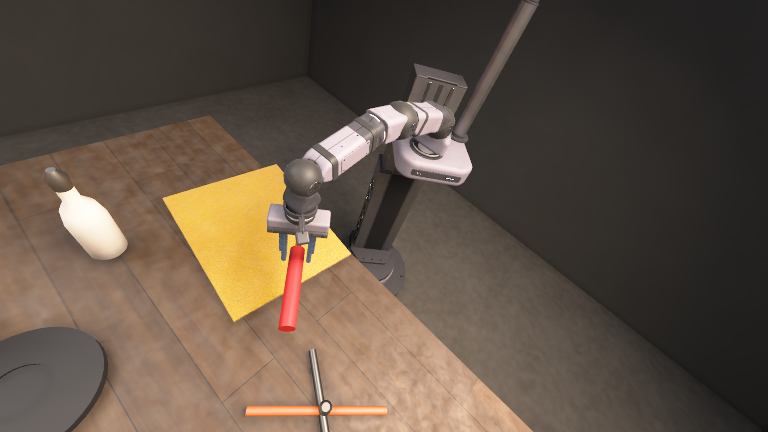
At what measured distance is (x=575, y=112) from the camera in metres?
1.730

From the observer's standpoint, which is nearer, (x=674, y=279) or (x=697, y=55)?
(x=697, y=55)

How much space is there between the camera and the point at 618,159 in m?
1.699

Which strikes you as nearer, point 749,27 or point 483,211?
point 749,27

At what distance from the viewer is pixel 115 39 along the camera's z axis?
71.81 inches

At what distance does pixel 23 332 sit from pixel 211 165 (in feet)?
2.165

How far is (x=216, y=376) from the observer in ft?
2.345

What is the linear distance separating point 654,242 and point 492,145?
1.127m

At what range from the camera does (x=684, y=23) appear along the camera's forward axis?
1318 millimetres

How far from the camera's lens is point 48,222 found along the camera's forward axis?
0.835m

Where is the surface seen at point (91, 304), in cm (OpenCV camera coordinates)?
(-72.8, 22.0, 74.0)

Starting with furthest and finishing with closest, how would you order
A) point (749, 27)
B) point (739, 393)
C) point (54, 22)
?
point (739, 393) > point (54, 22) > point (749, 27)

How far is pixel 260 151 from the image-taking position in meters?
2.223

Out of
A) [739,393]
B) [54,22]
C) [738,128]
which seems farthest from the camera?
[739,393]

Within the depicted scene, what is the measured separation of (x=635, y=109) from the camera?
5.098 ft

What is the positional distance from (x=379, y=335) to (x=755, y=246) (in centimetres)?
199.0

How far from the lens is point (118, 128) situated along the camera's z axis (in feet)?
6.574

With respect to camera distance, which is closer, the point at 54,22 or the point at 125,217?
the point at 125,217

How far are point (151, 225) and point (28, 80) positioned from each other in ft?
5.538

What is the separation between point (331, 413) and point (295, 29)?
297.6 cm

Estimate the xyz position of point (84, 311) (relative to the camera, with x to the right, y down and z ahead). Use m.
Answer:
(-0.732, 0.233, 0.727)

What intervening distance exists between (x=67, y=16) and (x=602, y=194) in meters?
3.223

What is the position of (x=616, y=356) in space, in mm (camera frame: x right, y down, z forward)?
(1494, 903, 1910)
